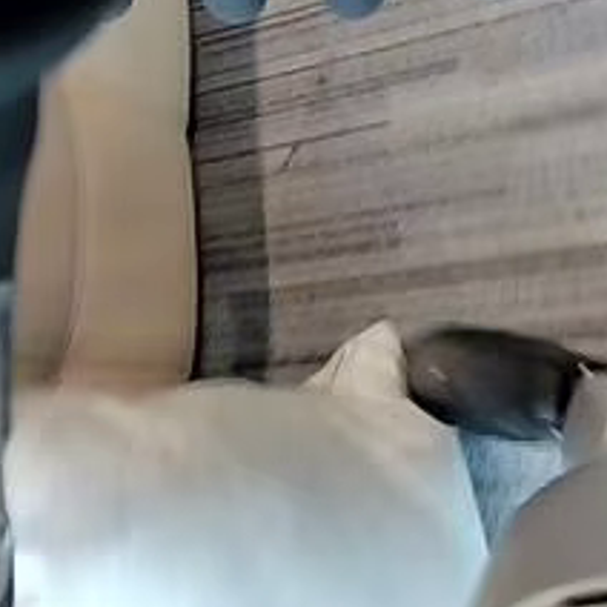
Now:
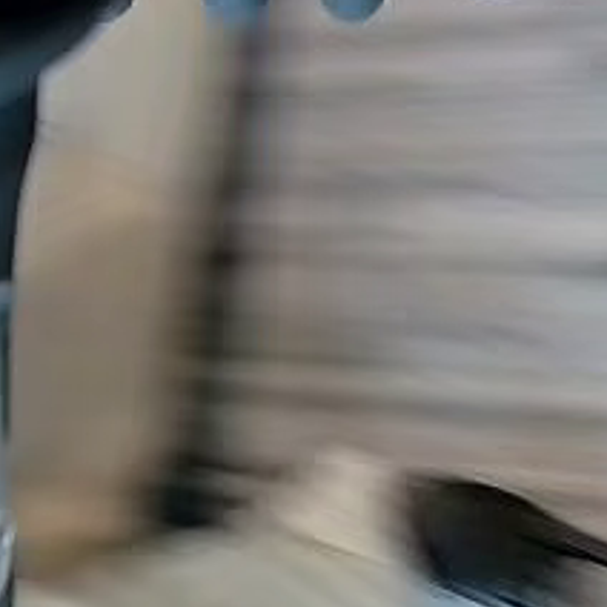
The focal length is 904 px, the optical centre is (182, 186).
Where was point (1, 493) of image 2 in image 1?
on the gripper
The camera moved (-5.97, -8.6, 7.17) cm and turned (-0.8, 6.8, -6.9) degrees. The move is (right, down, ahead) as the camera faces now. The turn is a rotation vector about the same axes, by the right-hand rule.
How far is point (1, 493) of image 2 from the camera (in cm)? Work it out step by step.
Match in image 1: it moves with the camera, so can't triangulate
Depth ≈ 10.3 cm
